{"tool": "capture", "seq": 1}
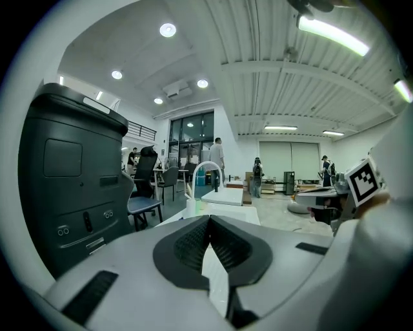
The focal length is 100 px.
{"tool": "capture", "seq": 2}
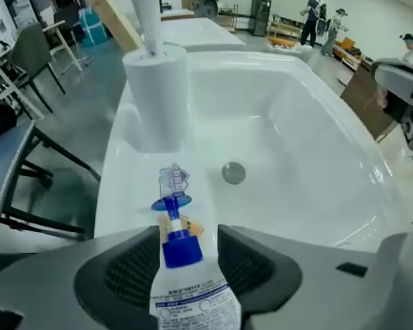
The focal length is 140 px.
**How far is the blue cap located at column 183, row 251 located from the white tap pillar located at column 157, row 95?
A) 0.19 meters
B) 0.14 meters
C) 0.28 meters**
B) 0.14 meters

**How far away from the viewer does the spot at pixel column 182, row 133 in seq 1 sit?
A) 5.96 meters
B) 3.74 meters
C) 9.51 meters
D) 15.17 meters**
A) 5.96 meters

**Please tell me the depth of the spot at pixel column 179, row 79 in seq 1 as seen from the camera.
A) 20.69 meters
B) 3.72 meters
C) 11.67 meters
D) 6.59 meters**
B) 3.72 meters

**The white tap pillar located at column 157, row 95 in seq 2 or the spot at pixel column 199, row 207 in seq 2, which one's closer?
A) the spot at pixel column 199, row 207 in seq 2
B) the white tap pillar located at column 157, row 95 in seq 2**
B) the white tap pillar located at column 157, row 95 in seq 2

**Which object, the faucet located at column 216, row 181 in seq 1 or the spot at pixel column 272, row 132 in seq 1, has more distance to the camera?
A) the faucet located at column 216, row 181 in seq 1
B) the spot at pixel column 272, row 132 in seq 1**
B) the spot at pixel column 272, row 132 in seq 1

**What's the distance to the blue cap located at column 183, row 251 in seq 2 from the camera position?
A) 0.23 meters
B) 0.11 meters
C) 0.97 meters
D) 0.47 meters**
B) 0.11 meters

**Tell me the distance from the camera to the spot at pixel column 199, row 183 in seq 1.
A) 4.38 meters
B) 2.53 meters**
A) 4.38 meters

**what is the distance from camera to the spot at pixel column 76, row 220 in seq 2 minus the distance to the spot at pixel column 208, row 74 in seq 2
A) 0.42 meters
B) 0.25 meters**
B) 0.25 meters

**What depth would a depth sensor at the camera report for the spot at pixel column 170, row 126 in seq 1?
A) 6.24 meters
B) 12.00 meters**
A) 6.24 meters

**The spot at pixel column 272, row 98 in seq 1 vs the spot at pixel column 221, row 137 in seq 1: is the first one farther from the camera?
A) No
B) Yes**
A) No

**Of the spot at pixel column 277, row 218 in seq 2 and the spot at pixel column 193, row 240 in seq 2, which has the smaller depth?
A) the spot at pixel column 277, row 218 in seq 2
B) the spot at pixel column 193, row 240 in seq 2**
B) the spot at pixel column 193, row 240 in seq 2

